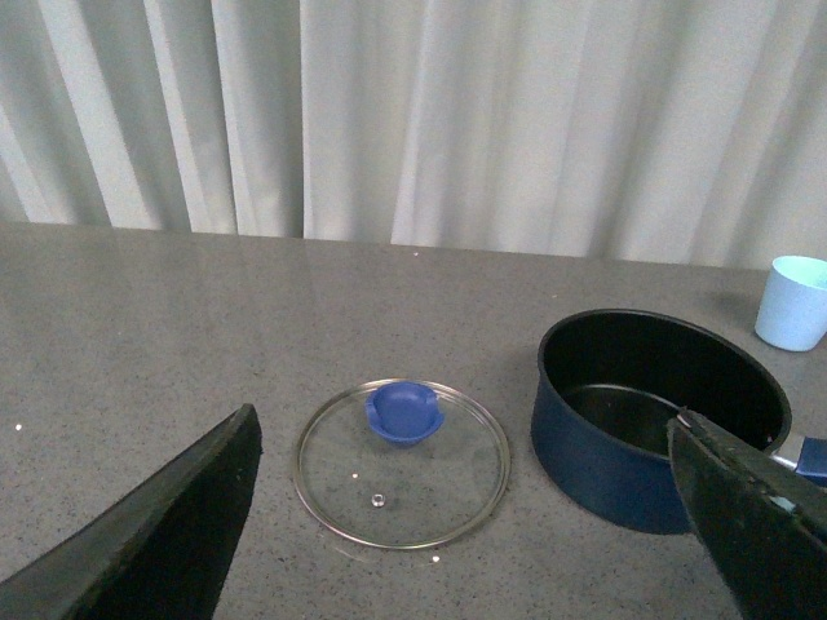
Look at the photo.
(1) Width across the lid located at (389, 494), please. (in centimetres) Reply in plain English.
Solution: 16.7 centimetres, roughly.
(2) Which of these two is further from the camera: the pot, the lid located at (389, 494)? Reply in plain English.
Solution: The more distant is the pot.
